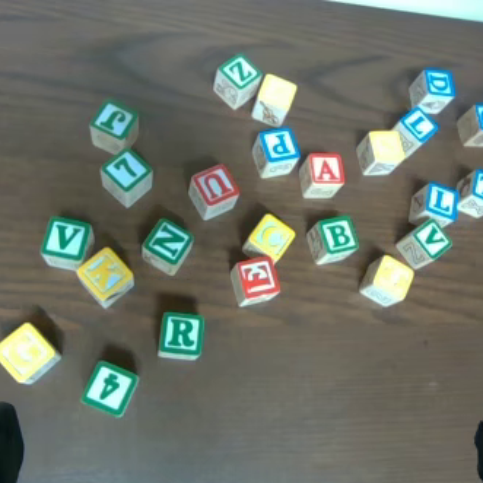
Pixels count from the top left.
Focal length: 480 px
Query: After exchanging the two side halves of this picture, would the right half contain the yellow block near (104, 275)?
Options: no | yes
Result: yes
Query: Measuring horizontal pixel position from the image's left edge, is the yellow block near (104, 275) nearer to that edge than the yellow-topped cube near (26, 355)?
Options: yes | no
Result: no
Query: With the camera's leftward direction counted as positive, is the sideways correction the gripper needs to line up with the yellow-topped cube near (26, 355) negative or positive?
Options: positive | negative
Result: positive
Query: Moving sideways, through which edge could the green-framed cube near (64, 245) leave the frame only after the longer trip: right or left?
Options: right | left
Result: right
